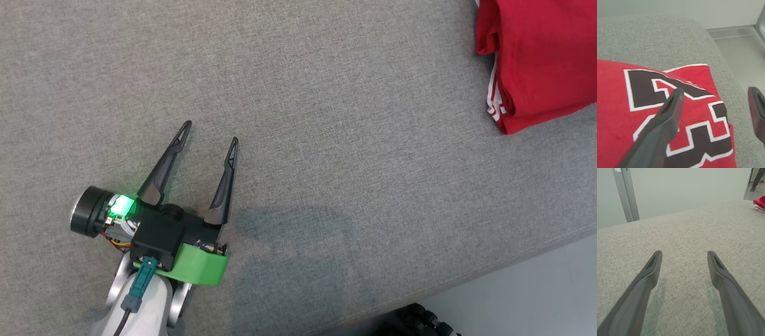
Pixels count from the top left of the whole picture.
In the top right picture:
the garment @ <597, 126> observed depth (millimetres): 124
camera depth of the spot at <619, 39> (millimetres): 285
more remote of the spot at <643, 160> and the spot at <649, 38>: spot at <649, 38>
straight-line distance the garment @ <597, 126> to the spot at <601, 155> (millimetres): 20
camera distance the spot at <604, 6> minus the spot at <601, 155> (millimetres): 468
